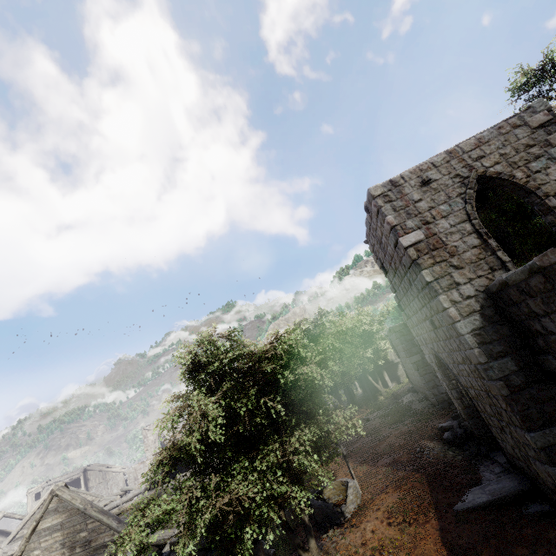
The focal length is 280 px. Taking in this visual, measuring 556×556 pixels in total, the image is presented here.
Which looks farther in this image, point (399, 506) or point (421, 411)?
point (421, 411)

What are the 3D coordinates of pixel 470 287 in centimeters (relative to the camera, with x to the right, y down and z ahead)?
(547, 26, 790)

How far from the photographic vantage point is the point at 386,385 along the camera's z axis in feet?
104

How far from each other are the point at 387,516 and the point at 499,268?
27.2 feet

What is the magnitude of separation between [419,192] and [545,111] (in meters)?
4.44

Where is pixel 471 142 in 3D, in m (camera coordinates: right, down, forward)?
(6.32, -4.44, 9.09)

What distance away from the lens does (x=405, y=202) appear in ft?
29.9

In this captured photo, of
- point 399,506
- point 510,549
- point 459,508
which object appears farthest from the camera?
point 399,506

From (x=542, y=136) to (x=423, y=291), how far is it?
19.2 ft

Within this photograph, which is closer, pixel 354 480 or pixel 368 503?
pixel 368 503

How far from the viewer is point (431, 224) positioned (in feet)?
28.5

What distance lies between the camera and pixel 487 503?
809cm

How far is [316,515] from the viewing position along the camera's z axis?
1054 cm

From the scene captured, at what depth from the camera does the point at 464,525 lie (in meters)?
7.69

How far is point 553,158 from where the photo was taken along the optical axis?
27.1 ft

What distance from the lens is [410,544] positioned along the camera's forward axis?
775cm

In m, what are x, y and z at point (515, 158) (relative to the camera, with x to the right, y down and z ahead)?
(7.32, -3.68, 8.56)

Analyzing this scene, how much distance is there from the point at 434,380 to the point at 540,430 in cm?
1077

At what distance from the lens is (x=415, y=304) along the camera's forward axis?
1059 centimetres

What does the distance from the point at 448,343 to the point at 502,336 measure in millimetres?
1896

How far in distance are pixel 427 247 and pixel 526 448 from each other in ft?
19.3

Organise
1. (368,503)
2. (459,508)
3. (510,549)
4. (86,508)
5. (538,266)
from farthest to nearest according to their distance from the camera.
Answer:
(86,508) → (368,503) → (459,508) → (510,549) → (538,266)
